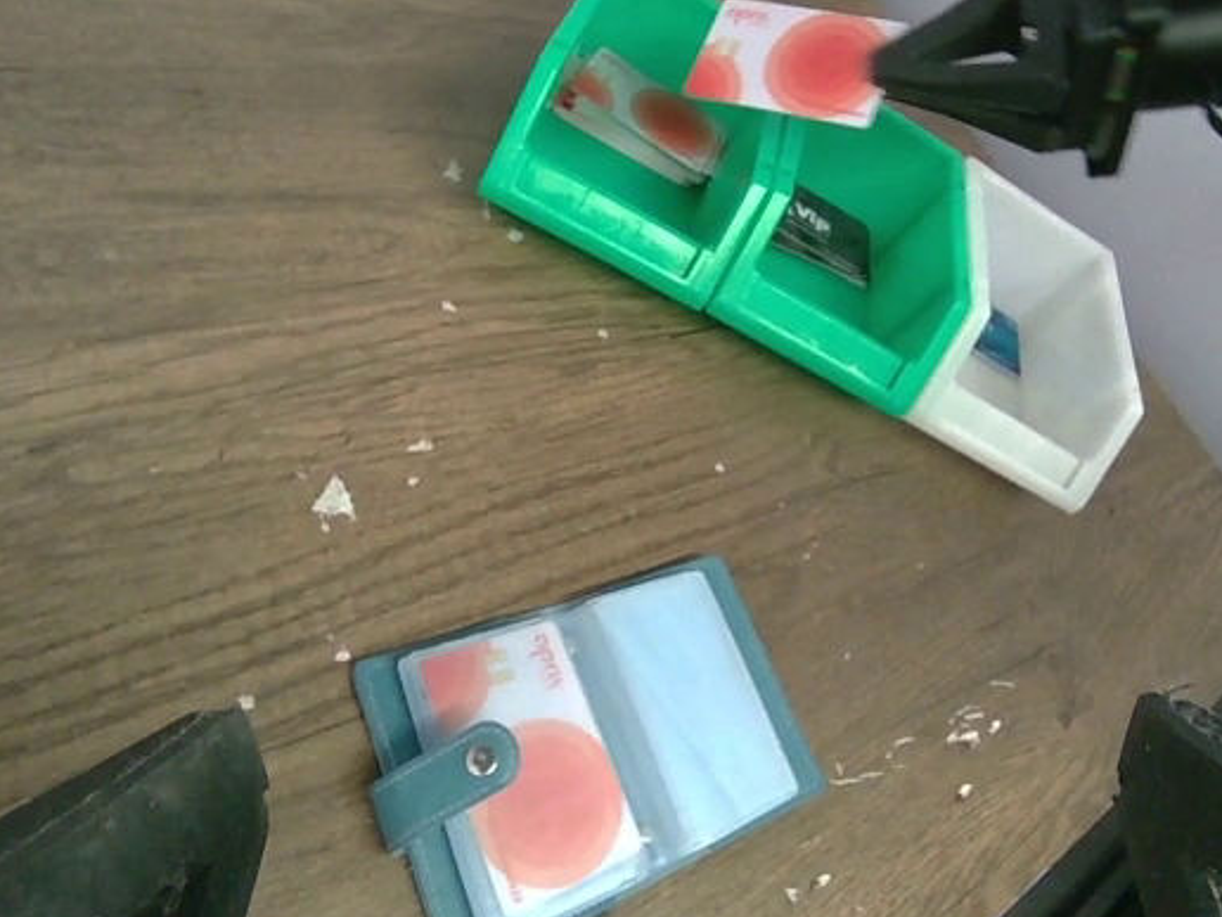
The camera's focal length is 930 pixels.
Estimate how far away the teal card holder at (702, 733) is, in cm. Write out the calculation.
True size ≈ 10.3 cm
Edges: (514, 616), (640, 889)
Size in pixels = √((640 − 514)² + (889 − 616)²) = 301 px
Distance = focal length × true size / size in pixels = 930 × 10.3 / 301 = 31.8 cm
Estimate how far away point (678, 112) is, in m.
0.542
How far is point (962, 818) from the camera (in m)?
0.403
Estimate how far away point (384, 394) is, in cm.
37.4
